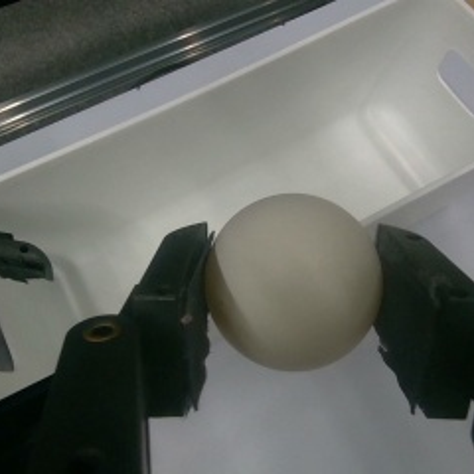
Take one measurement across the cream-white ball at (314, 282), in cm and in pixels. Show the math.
Physical size: about 3.8 cm
Edges: (206, 282), (380, 282)
Size in the image = 380 - 206 = 174 px
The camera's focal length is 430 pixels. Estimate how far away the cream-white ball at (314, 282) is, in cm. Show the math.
Depth = focal length * physical size / size in the image = 430 * 3.8 / 174 = 9.4 cm
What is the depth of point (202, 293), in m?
0.09
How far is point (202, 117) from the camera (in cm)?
21.6
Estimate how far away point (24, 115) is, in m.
1.17
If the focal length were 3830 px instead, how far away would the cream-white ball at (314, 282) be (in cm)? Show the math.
Depth = focal length * physical size / size in the image = 3830 * 3.8 / 174 = 83.6 cm
